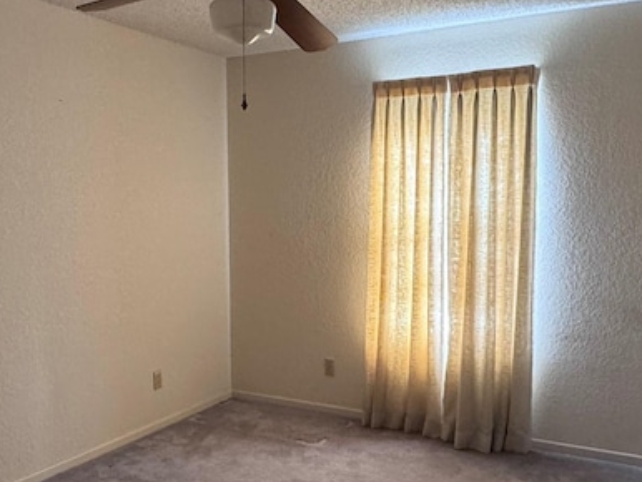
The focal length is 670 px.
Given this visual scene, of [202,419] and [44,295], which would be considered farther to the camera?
[202,419]

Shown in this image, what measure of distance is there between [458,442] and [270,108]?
240 cm

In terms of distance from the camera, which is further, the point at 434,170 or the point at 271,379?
the point at 271,379

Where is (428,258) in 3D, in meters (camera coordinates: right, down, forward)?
(0.62, 0.10, 3.86)

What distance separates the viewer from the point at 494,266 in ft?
11.9

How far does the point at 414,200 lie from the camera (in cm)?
388

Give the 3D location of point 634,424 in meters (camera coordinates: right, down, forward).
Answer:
(1.61, 0.94, 3.41)

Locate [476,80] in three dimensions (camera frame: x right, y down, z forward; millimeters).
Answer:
(859, -886, 3676)

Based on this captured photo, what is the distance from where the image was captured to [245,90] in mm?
4321

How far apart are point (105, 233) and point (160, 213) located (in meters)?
0.45

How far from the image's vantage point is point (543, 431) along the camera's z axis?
3.65 m

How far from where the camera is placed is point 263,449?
12.2ft

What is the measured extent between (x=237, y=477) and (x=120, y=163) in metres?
1.82

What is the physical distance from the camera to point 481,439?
365cm

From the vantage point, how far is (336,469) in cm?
344

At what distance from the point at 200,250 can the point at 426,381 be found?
66.1 inches

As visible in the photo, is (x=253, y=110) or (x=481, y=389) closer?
(x=481, y=389)

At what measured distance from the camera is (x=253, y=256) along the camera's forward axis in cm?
457

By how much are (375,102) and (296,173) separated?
28.3 inches

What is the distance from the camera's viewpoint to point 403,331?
13.1 ft

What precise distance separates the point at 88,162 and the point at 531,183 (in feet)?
7.74
